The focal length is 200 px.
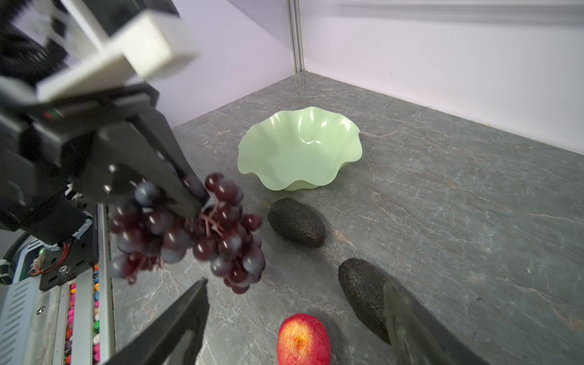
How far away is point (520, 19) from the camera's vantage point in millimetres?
362

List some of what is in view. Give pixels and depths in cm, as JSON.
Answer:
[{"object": "bowl", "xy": [300, 151], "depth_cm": 44.5}]

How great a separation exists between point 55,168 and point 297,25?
83.3 centimetres

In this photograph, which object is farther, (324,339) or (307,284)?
(307,284)

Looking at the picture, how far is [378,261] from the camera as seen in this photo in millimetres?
272

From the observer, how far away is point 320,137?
0.443 meters

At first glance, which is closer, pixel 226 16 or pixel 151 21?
pixel 151 21

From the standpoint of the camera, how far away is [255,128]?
42.5cm

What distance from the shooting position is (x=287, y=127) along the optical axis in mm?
454

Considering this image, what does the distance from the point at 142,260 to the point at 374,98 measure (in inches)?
23.92

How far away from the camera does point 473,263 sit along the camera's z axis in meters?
0.253

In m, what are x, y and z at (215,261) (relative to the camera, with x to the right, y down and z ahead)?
(-0.061, 0.062, 0.157)

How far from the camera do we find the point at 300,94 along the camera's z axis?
0.666 meters

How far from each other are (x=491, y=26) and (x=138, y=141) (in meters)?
0.602

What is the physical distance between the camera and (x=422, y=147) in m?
0.412

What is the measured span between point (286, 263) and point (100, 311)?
0.843 feet

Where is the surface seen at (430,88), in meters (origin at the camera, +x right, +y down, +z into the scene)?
(0.343, -0.206, 0.514)

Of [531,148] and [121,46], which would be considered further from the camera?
[531,148]
